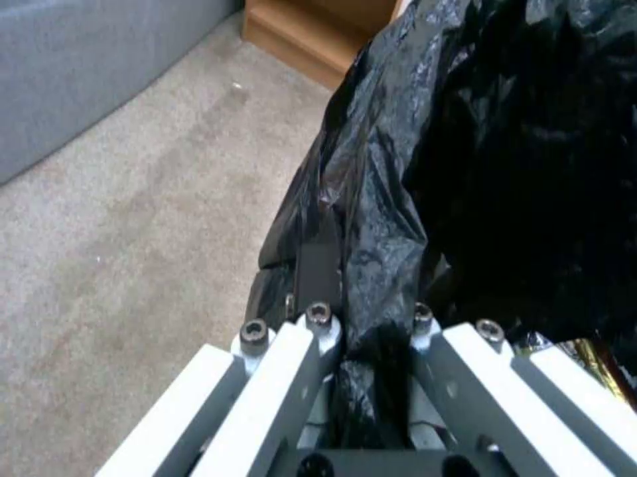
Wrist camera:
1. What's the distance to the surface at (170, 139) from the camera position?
64.2 cm.
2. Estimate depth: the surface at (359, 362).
That's 9.5 cm.
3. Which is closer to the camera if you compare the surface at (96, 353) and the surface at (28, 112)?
It looks like the surface at (96, 353) is nearer.
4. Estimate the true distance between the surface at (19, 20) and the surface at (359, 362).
Approximately 55.9 cm.
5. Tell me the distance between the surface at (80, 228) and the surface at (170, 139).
Best guess: 22.2 cm.
